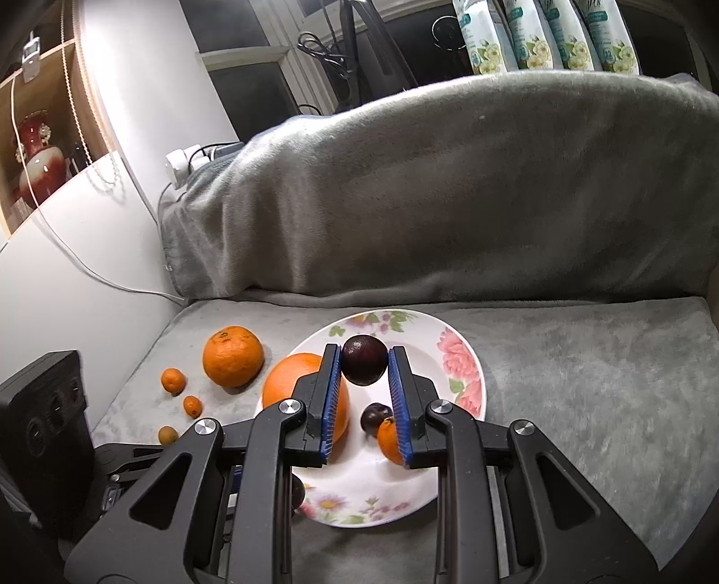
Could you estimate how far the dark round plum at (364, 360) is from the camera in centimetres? Approx. 12.0 cm.
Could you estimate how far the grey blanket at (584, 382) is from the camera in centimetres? Approx. 14.1 cm.
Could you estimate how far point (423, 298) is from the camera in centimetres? Approx. 28.3 cm.
